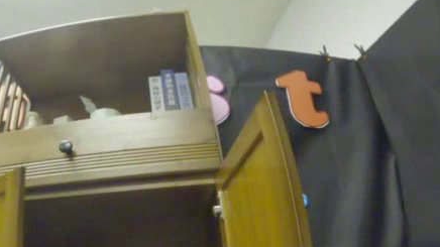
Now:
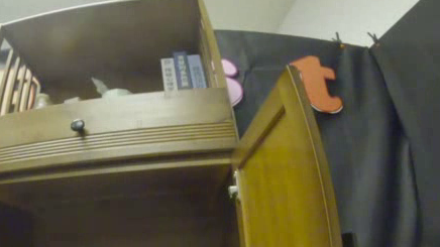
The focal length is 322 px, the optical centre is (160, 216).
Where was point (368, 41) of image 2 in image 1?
[355, 54]
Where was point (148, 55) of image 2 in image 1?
[137, 73]
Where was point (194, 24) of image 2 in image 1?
[181, 42]
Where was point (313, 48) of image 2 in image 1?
[300, 63]
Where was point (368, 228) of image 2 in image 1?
[355, 241]
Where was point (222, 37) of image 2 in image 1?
[209, 54]
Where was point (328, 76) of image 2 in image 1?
[314, 90]
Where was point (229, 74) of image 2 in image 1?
[216, 90]
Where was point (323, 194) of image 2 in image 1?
[296, 218]
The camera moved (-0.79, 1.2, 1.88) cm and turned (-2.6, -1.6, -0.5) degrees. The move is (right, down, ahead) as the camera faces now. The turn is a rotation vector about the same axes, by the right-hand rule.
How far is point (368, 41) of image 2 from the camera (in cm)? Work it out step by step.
Same point in image 1: (355, 54)
Lens distortion: too large to triangulate
Estimated depth ≈ 112.1 cm
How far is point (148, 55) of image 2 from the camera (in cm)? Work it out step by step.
Same point in image 1: (137, 73)
Lens distortion: too large to triangulate
Estimated depth ≈ 99.8 cm
